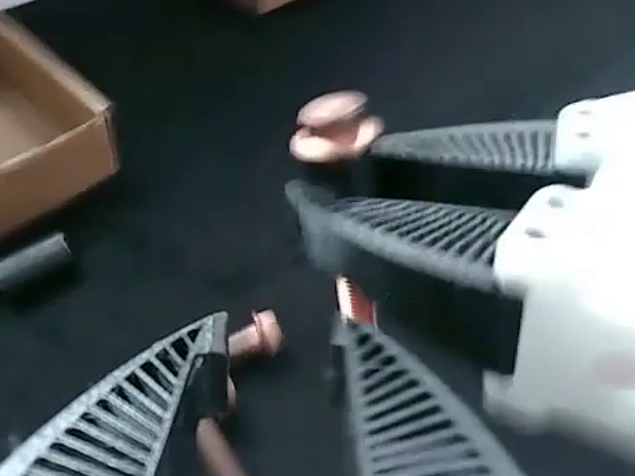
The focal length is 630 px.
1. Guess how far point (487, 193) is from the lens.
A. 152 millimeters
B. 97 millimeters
A
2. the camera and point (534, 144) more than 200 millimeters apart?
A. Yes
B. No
B
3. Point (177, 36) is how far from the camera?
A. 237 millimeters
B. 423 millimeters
B
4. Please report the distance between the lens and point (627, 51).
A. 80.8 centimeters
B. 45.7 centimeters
B
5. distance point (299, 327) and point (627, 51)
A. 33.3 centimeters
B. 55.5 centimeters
A
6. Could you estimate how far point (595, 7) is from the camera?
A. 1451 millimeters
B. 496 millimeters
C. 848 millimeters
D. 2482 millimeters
B
